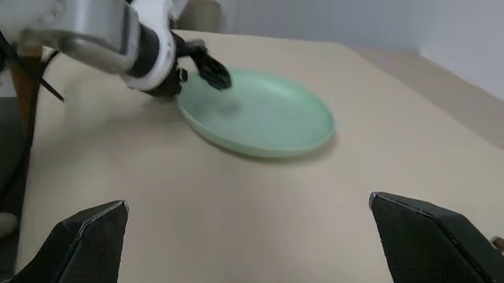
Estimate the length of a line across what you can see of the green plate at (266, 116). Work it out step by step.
Real size ~ 18.3 cm
Endpoints: (180, 94), (333, 133)
Apparent size = sqrt((333 - 180)**2 + (133 - 94)**2) = 158 px
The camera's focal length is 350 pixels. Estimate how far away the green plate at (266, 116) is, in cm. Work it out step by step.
Distance from the camera = focal length * real size / apparent size = 350 * 18.3 / 158 = 40.5 cm
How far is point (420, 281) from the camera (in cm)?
7.7
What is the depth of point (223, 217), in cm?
28.7
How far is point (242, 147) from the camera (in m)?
0.350
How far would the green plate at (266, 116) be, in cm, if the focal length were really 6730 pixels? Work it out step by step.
Distance from the camera = focal length * real size / apparent size = 6730 * 18.3 / 158 = 779.5 cm
